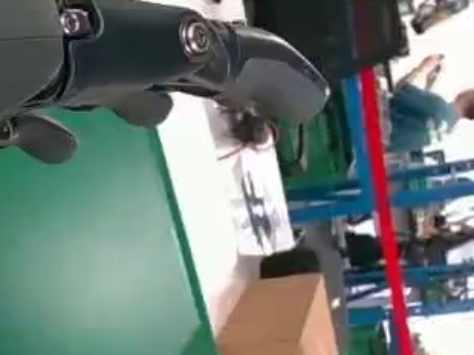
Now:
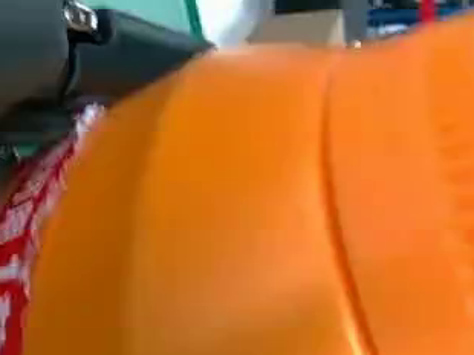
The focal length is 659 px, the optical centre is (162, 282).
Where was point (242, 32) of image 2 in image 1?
[232, 298]
